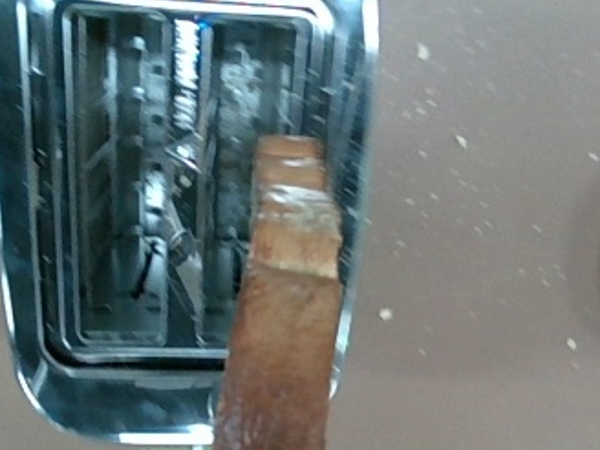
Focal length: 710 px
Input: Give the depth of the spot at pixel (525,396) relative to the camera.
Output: Approx. 54.8 cm.
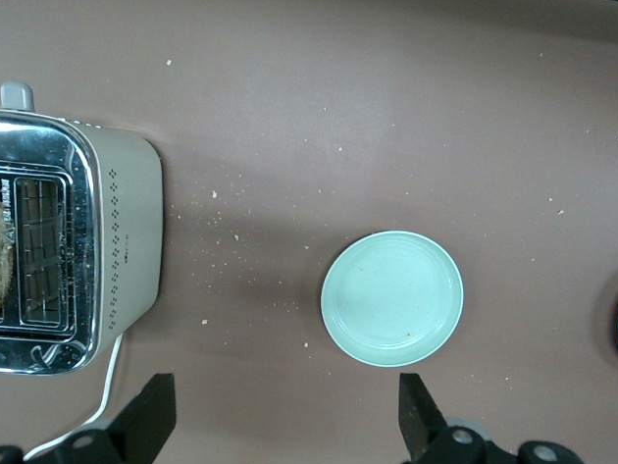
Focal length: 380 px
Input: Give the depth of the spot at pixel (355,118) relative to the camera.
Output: Approx. 50.5 cm.
